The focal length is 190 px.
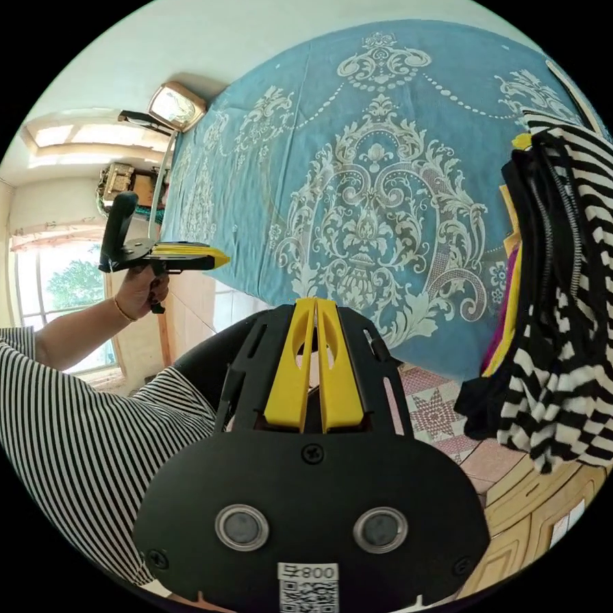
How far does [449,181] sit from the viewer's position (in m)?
0.217

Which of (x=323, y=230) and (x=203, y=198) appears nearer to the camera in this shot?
(x=323, y=230)

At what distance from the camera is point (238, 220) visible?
539mm

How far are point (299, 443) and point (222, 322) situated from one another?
1.968 m

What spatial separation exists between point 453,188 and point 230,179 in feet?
2.184

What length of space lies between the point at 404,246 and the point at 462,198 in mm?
130

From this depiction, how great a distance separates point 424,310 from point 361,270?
12.6 cm

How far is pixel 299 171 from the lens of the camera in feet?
1.269

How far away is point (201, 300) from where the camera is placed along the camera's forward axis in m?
2.064

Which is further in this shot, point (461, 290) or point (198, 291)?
point (198, 291)

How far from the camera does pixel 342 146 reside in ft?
1.036

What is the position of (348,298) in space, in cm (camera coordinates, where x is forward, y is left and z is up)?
(34.4, -7.6, 1.5)

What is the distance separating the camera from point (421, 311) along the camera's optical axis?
0.884 feet

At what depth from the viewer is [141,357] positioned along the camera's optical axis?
321.5 cm

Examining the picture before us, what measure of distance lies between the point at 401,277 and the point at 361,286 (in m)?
0.070

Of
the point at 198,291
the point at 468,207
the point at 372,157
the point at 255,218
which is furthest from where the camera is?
the point at 198,291

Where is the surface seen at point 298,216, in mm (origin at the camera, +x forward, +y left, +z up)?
(400, 17, 200)

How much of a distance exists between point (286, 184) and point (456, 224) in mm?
377

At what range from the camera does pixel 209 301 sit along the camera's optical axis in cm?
193.9

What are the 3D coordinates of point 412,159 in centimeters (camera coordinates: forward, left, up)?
(24.3, -18.1, 25.3)

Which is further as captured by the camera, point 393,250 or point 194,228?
point 194,228

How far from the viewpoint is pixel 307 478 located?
0.039m

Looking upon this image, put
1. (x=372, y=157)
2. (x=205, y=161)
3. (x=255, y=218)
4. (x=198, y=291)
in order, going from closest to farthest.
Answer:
(x=372, y=157), (x=255, y=218), (x=205, y=161), (x=198, y=291)
